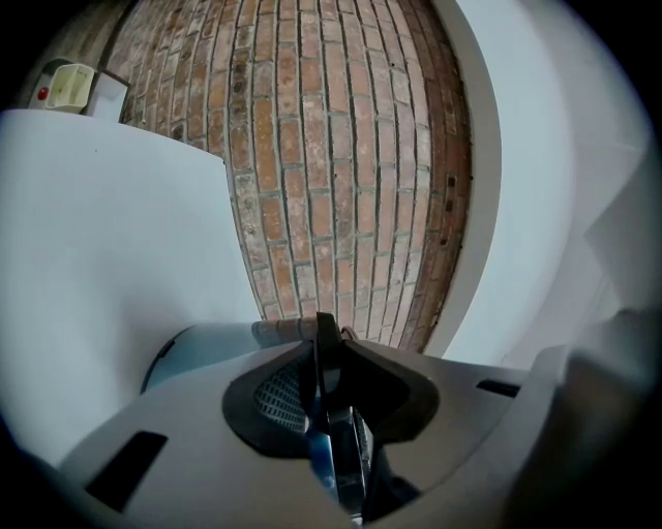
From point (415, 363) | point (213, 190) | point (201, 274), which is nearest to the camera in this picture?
point (415, 363)

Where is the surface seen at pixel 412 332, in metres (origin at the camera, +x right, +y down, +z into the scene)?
(0.372, 0.302, 0.604)

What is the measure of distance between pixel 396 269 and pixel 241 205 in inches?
18.40

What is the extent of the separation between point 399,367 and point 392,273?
1.451 ft

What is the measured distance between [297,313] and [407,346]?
1.822ft

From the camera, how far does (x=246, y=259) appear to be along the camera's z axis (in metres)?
0.387

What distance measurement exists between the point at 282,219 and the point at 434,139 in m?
0.481

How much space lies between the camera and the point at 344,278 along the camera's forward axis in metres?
0.450

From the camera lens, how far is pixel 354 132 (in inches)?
11.97

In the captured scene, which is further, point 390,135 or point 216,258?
point 390,135

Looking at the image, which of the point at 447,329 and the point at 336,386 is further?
the point at 447,329

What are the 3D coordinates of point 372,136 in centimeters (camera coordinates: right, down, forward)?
(11.1, -30.9, 31.2)

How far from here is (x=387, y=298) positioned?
504 mm

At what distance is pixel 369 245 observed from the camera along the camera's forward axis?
16.58 inches

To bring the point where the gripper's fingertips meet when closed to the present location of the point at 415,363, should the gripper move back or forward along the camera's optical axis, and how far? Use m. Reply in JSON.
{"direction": "back", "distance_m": 0.050}

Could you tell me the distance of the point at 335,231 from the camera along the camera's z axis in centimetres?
39.3

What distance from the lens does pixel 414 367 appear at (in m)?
0.058

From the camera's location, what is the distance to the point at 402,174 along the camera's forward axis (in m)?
0.356

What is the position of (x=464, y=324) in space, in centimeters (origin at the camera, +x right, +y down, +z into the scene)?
(49.1, 22.0, 43.0)

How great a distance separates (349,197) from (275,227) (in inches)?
7.64

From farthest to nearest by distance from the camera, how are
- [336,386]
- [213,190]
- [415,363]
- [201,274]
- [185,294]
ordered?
[213,190] → [201,274] → [185,294] → [336,386] → [415,363]

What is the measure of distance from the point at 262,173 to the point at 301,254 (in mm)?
220

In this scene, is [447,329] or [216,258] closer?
[216,258]

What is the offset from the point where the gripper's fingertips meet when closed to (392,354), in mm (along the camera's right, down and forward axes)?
(27, -4, -37)

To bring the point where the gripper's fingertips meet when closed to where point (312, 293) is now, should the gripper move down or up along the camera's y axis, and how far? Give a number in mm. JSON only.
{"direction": "down", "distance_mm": 37}

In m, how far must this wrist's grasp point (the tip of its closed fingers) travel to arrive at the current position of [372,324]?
0.497

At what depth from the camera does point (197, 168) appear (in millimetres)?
196
